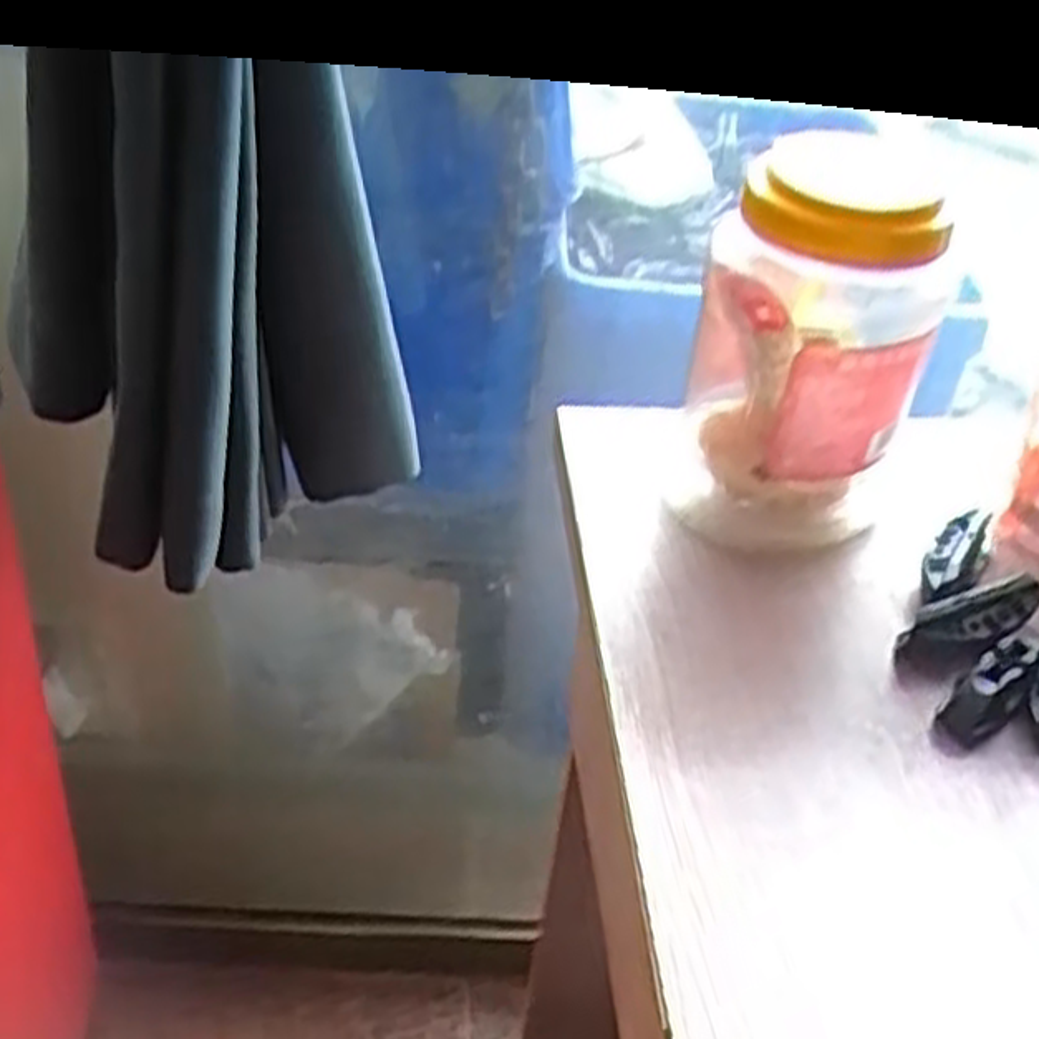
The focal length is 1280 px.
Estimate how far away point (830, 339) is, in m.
0.509
